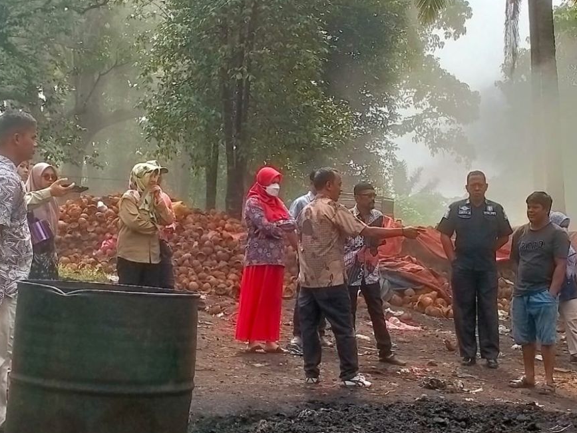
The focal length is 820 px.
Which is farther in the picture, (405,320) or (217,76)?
(217,76)

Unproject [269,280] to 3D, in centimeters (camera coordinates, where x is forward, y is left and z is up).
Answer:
(768, 17, -60)

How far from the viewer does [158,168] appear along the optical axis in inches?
272

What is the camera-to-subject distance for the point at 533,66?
48.5 feet

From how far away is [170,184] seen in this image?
110 feet

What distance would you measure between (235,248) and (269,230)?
5.07 m

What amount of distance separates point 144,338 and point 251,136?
489 inches

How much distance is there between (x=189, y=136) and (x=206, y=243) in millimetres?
3619

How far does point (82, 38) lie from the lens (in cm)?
2302

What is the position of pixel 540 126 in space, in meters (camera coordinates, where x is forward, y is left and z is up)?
(15.09, -4.68, 1.67)

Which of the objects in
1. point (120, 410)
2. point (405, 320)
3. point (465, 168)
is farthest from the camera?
point (465, 168)

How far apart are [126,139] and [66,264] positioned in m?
26.2

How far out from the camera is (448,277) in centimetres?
1313

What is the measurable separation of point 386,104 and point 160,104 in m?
8.57

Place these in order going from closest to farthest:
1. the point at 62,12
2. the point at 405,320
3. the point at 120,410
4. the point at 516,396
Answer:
the point at 120,410 → the point at 516,396 → the point at 405,320 → the point at 62,12

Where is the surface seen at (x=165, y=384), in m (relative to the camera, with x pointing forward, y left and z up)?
(3.06, 0.46, -0.62)

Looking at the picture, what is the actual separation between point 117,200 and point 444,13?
16179 mm

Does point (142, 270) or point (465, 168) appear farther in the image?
point (465, 168)

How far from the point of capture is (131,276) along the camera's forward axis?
6.80 meters

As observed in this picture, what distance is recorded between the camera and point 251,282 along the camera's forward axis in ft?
25.3

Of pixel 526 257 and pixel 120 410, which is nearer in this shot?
pixel 120 410

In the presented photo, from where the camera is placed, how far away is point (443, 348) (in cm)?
901

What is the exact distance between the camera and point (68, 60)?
2323 cm
